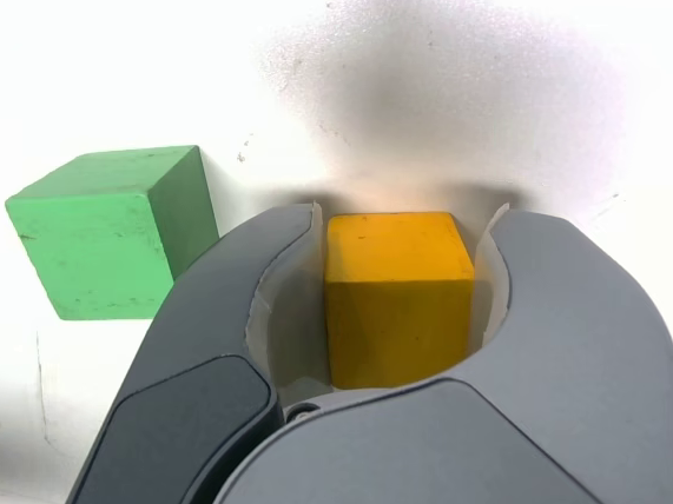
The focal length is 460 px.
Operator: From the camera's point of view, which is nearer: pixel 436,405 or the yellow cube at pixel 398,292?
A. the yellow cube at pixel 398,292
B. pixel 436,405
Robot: B.
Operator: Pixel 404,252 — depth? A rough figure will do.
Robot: 5 inches
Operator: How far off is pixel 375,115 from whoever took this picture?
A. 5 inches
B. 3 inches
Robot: A.
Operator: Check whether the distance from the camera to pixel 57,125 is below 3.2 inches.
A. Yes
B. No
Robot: B.
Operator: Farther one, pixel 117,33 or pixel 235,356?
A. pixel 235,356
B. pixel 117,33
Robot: B.
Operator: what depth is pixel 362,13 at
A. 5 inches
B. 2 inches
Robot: A.
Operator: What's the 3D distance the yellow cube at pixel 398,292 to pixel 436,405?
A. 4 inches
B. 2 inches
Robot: B.
